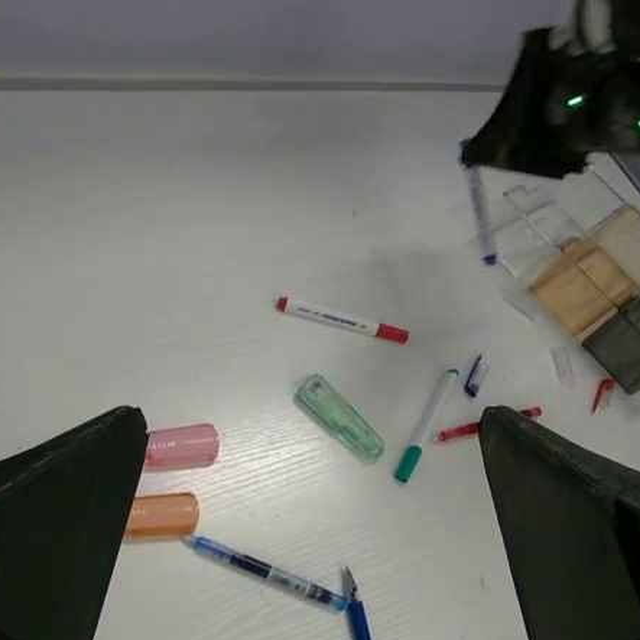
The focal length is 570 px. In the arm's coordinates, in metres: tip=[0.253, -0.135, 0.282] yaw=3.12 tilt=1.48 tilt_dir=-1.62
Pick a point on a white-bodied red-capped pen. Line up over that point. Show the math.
White-bodied red-capped pen: at (308, 311)
Spot straight below the gripper: (207, 601)
Gap right in the image: about 0.060 m
Gap up in the image: about 0.238 m
Image right, in the arm's axes = (cos(yaw), sin(yaw)) = (cos(3.12), sin(3.12)) = (-1.000, 0.022)
Image up, in the arm's axes = (-sin(yaw), cos(yaw)) = (-0.022, -1.000)
Move = gap right * image right + gap up * image up = 0.060 * (-1.000, 0.022) + 0.238 * (-0.022, -1.000) = (-0.065, -0.237) m
Target = tip + move = (0.253, -0.135) + (-0.065, -0.237) = (0.188, -0.372) m
Length of the move = sqrt((-0.065)^2 + (-0.237)^2) = 0.246 m
Lined up before the move (within 0.02 m)? 0.246 >= 0.02, so no
